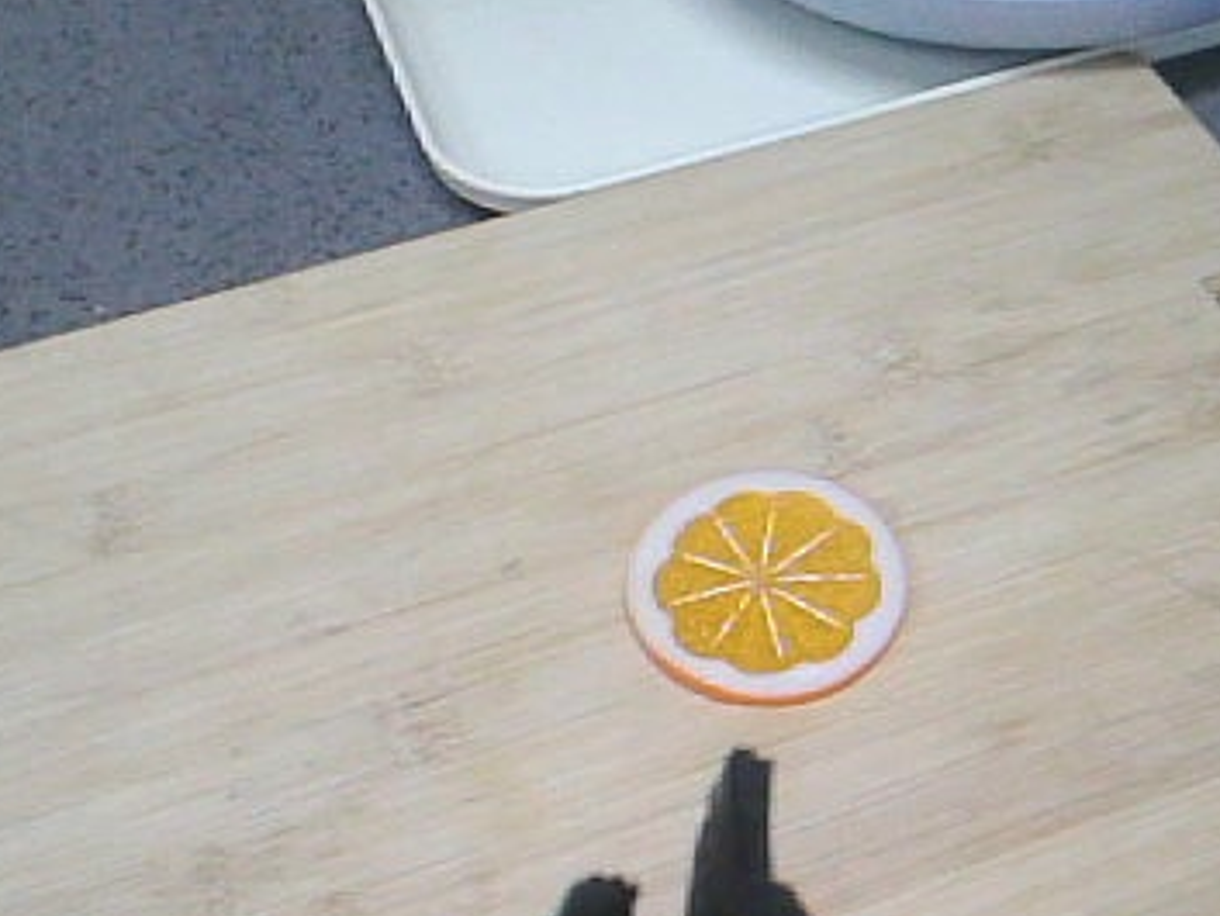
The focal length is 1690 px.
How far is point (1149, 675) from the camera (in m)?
0.33
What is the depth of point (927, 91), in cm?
44.7
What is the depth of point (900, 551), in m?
0.35
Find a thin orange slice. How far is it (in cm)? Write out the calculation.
Location: (768, 585)
Opposite edges: (627, 587), (903, 587)
Size in the image = 903 - 627 = 276 px
Actual size ~ 5.6 cm
Distance = focal length * actual size / size in the image = 1690 * 5.6 / 276 = 34.3 cm
